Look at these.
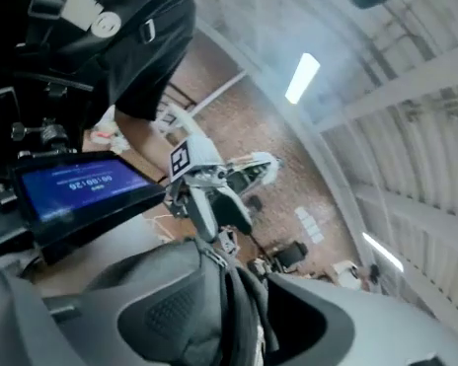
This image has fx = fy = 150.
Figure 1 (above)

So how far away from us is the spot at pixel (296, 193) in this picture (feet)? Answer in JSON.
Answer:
{"estimate_ft": 10.8}
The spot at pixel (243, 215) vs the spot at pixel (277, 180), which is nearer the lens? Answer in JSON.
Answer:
{"estimate": "spot at pixel (243, 215)"}
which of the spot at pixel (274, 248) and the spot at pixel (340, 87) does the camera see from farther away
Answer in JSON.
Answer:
{"estimate": "spot at pixel (274, 248)"}
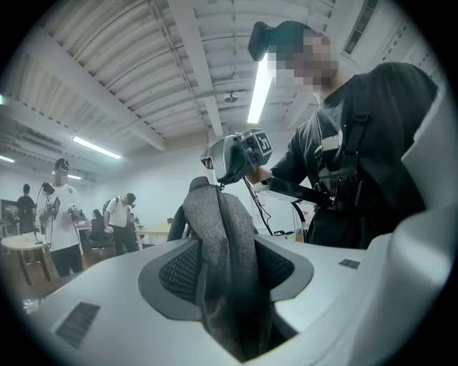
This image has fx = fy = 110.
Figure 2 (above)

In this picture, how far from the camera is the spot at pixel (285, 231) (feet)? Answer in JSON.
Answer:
{"estimate_ft": 7.0}
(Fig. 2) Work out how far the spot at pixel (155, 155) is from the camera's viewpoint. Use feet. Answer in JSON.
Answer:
{"estimate_ft": 8.8}
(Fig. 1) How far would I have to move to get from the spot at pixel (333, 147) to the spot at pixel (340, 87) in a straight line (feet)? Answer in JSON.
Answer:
{"estimate_ft": 5.3}
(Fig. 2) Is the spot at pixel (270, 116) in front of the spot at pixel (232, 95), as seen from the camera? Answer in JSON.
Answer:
{"estimate": false}
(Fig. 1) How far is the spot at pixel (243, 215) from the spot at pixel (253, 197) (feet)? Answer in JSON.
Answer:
{"estimate_ft": 10.7}
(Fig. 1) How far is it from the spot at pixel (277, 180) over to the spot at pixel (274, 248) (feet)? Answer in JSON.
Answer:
{"estimate_ft": 5.9}
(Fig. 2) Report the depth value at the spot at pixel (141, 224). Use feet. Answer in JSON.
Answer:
{"estimate_ft": 7.8}
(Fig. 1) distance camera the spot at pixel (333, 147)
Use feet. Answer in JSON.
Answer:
{"estimate_ft": 9.6}
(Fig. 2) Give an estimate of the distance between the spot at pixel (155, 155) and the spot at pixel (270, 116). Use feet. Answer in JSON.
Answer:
{"estimate_ft": 10.6}
